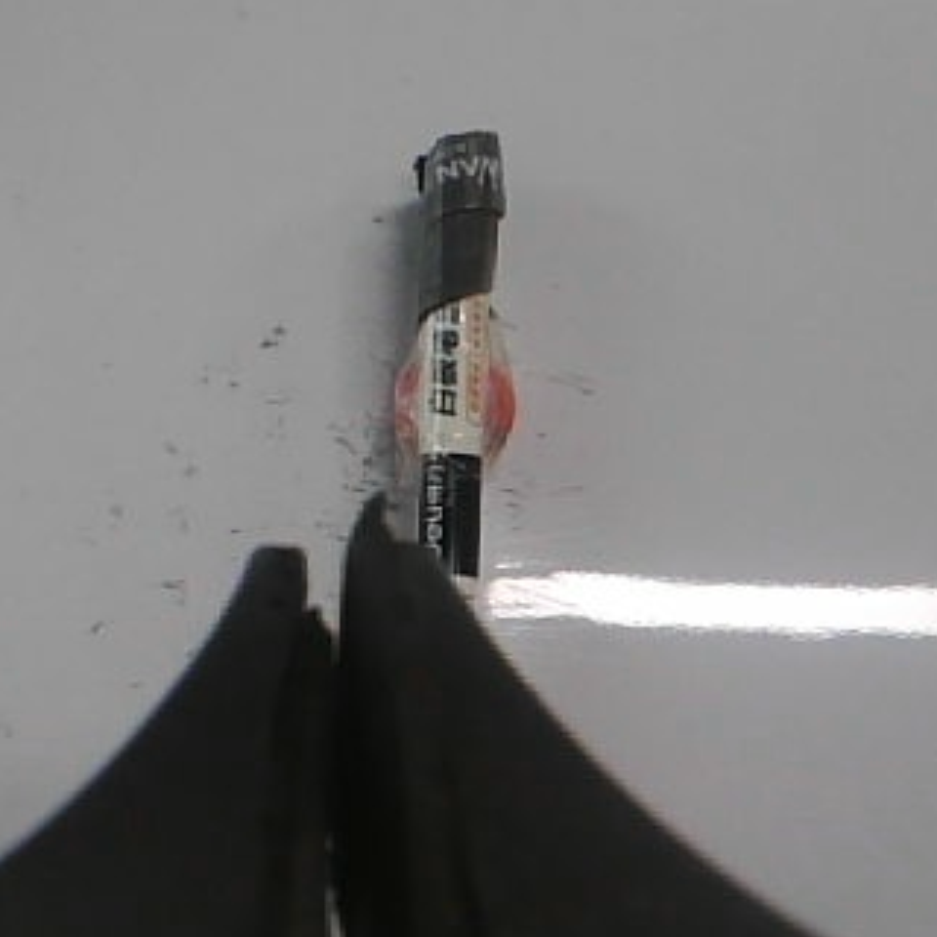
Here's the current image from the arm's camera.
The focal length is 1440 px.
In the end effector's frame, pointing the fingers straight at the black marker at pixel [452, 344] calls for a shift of 27mm right and 50mm down.
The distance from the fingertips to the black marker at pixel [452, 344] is 225mm.
